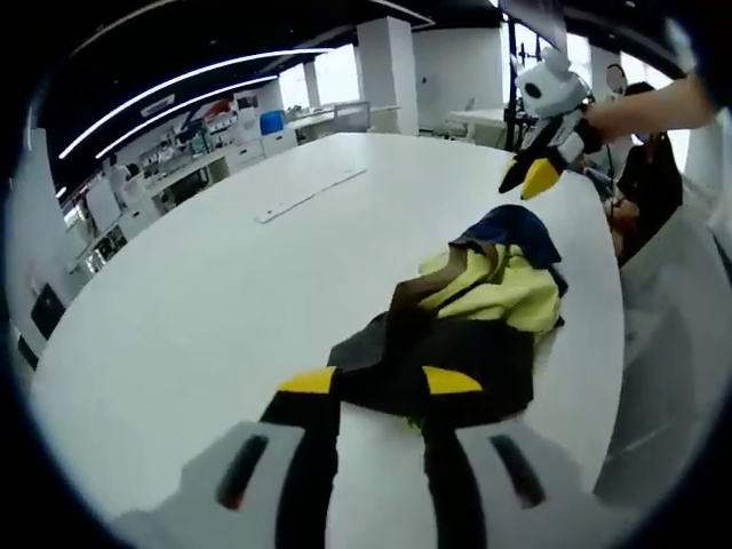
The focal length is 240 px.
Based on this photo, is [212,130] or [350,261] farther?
[212,130]

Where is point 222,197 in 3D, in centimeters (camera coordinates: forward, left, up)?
(60.0, 46.7, 21.5)

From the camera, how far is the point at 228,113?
4670 mm

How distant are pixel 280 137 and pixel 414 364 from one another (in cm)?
257.8

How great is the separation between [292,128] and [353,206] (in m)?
2.347

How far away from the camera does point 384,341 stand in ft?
0.478

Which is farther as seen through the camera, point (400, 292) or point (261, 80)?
point (261, 80)

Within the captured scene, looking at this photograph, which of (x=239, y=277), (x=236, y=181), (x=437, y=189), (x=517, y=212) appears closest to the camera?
(x=517, y=212)

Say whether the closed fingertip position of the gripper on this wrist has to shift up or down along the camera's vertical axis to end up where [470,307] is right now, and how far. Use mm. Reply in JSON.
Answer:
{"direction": "up", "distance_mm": 24}

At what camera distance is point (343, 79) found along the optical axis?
445.6cm

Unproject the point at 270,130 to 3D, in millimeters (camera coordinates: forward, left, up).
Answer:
(2137, 1157, 1497)

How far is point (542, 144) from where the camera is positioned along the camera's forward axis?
0.690 ft

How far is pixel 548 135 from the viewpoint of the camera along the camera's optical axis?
0.201 metres

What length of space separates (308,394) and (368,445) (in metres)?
0.093

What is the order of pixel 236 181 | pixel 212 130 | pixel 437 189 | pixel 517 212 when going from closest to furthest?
pixel 517 212
pixel 437 189
pixel 236 181
pixel 212 130

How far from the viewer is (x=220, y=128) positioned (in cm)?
460.2

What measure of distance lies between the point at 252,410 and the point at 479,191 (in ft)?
1.599

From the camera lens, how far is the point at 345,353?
0.170 metres

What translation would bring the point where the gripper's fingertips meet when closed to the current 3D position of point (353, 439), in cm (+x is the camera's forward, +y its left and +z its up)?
(1.9, 1.4, -7.4)

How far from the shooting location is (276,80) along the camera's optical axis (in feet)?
16.778

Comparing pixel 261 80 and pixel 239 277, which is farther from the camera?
pixel 261 80

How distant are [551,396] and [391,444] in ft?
0.448

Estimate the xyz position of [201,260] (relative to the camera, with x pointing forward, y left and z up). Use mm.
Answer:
(349, 312, 15)

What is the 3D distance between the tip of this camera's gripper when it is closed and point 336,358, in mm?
59

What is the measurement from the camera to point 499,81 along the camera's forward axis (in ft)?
10.385

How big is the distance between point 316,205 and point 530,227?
36.3 centimetres

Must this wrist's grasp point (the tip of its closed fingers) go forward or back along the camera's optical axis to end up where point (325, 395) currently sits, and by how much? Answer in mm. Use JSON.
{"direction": "back", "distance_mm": 36}
